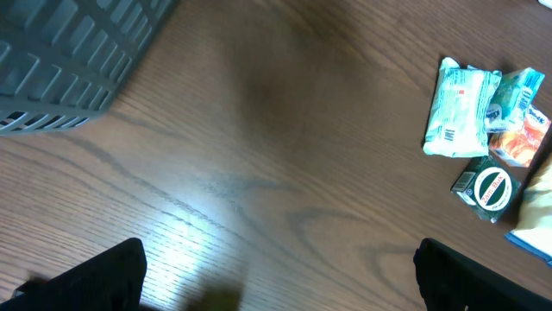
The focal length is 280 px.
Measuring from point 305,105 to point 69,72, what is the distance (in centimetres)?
23.3

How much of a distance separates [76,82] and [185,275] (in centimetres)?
23.2

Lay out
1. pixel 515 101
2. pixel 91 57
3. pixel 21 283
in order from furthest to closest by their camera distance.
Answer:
pixel 515 101, pixel 21 283, pixel 91 57

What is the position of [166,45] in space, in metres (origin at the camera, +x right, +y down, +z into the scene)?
(-0.127, -0.126, 0.317)

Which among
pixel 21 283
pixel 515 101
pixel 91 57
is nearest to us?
pixel 91 57

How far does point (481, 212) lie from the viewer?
359mm

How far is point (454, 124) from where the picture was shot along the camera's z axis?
1.123ft

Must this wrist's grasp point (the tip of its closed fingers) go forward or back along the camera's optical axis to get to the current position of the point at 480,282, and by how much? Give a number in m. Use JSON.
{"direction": "back", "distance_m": 0.031}

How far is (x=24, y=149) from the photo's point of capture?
297 millimetres

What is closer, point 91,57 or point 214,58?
point 91,57

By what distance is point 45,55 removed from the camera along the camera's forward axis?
159mm

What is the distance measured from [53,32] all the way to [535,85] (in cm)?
46.6

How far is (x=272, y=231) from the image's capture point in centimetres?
33.9

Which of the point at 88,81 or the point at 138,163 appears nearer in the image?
the point at 88,81

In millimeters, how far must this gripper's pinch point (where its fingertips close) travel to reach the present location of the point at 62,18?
172

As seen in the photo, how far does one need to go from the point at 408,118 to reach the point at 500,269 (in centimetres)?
25.1

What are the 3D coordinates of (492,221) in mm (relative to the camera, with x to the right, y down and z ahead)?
(279, 85, 360)

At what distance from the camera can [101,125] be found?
308 mm

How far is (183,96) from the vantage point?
0.320m

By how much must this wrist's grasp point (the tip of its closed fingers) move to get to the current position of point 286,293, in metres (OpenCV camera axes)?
(0.011, 0.135, 0.248)

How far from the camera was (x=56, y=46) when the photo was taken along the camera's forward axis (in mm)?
162

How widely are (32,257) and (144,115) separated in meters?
0.195

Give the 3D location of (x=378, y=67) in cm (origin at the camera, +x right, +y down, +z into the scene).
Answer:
(12.7, -11.2, 35.5)

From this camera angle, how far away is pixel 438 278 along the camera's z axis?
7.9cm

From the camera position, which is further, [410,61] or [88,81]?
[410,61]

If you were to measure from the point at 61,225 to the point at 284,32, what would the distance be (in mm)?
335

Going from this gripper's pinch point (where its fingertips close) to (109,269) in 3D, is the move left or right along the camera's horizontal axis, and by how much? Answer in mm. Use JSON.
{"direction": "left", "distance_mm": 47}
